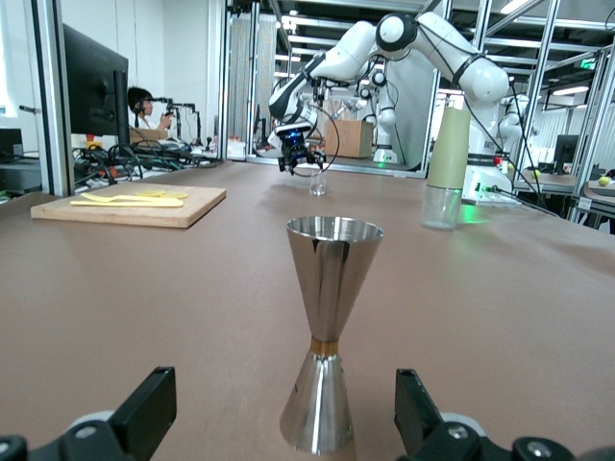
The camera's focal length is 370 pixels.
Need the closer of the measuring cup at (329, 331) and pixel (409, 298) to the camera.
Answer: the measuring cup at (329, 331)
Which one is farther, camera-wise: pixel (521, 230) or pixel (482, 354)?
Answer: It would be pixel (521, 230).
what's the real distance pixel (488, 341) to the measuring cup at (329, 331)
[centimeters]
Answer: My estimate is 20 centimeters.
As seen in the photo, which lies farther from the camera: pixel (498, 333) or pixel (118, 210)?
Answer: The more distant is pixel (118, 210).
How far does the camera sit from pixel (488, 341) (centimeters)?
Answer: I'd estimate 32 centimeters.
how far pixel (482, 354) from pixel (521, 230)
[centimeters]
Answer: It's about 60 centimeters.
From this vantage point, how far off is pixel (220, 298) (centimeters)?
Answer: The depth is 36 centimeters.
